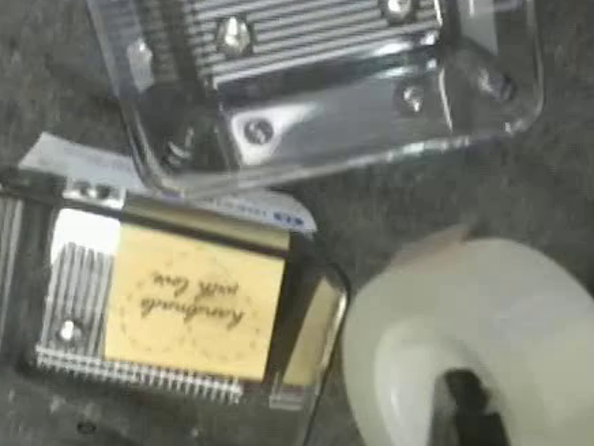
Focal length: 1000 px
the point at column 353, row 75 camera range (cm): 29.6
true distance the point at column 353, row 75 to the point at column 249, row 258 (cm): 6.1
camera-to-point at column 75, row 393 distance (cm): 32.5
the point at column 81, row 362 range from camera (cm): 31.8
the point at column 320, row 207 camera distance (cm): 32.5
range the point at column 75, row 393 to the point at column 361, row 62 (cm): 13.9
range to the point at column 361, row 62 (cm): 29.5
